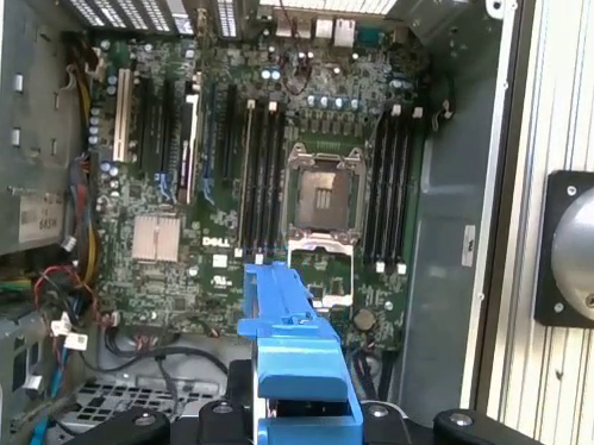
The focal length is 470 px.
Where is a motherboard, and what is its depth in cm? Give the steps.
Pixel: (272, 148)
Opposite edges: (99, 177), (416, 191)
Apparent size = sqrt((416 - 99)**2 + (191 - 177)**2) = 317 px
Actual size ~ 30.8 cm
Depth = focal length * actual size / apparent size = 470 * 30.8 / 317 = 45.7 cm
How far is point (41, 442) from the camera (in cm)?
37.6
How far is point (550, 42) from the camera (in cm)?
46.7
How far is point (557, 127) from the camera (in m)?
0.477
